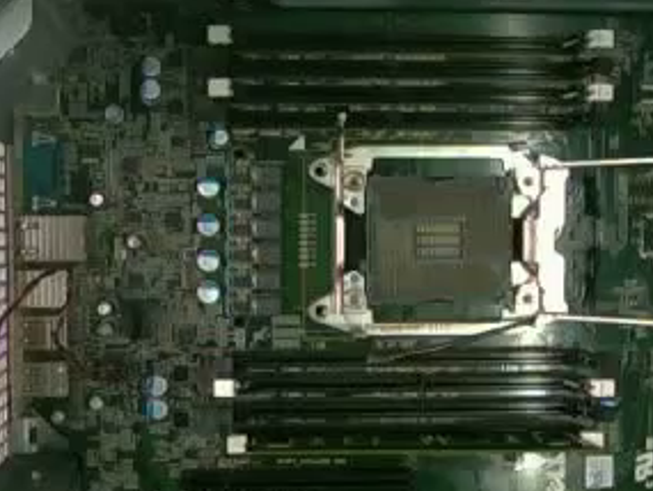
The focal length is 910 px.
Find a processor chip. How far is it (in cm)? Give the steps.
Location: (441, 232)
Edge pixels: (367, 239), (512, 239)
Size in the image = 512 - 367 = 145 px
Actual size ≈ 5.8 cm
Distance = focal length · actual size / size in the image = 910 · 5.8 / 145 = 36.4 cm
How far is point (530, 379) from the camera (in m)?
0.362
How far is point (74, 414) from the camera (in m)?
0.357
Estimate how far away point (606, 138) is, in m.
0.361
